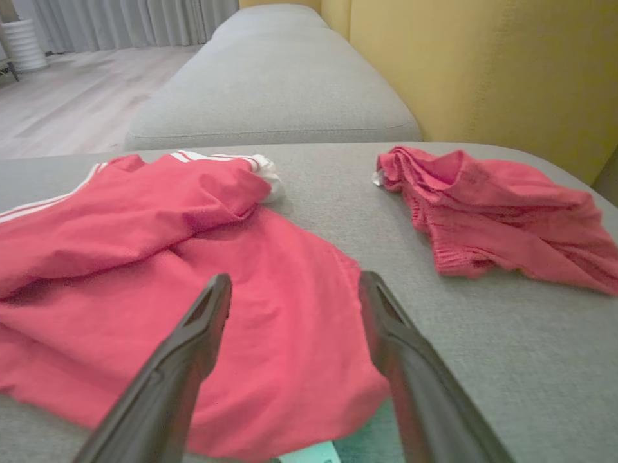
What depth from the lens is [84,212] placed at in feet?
0.750

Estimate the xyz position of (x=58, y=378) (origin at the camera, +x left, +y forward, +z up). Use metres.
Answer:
(0.130, 0.149, -0.076)

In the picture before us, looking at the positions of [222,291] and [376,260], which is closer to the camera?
[222,291]

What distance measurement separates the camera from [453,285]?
0.215 meters

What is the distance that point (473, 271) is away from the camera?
21.2 centimetres

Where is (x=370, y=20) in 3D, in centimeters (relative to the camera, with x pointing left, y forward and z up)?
(-19.5, 107.1, 67.7)

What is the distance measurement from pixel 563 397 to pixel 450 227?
11.2 cm

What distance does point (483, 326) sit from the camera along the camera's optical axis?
0.192 metres

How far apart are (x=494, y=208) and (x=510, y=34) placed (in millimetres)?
391

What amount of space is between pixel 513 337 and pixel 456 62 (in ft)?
1.657

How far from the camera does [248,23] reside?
149.5 cm

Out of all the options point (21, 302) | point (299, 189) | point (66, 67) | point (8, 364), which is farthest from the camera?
point (66, 67)

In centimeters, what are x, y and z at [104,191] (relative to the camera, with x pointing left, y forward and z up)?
(16.2, 24.3, 3.2)

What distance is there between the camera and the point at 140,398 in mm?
59

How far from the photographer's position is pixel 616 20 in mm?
431

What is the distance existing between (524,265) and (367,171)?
0.572 feet

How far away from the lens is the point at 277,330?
6.87 inches

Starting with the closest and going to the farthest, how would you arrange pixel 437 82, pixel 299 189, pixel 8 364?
1. pixel 8 364
2. pixel 299 189
3. pixel 437 82

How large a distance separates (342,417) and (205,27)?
384.1cm

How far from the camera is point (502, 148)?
451 mm

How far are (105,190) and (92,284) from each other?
0.090 meters

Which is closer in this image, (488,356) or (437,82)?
(488,356)

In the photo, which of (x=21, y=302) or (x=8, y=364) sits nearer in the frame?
(x=8, y=364)
